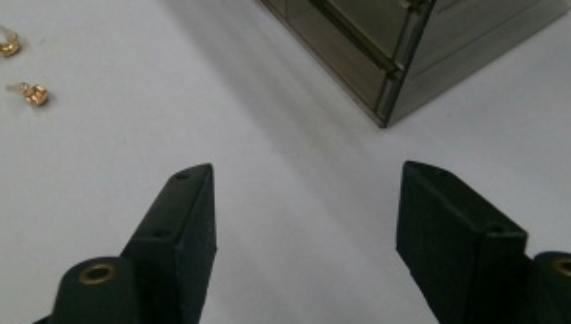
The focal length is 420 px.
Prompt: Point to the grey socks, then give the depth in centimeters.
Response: I can't spot any grey socks.

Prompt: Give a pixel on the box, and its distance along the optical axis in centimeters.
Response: column 403, row 12, 14.7 centimeters

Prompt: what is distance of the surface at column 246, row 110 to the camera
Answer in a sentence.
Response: In camera coordinates, the surface at column 246, row 110 has a depth of 20.3 centimeters.

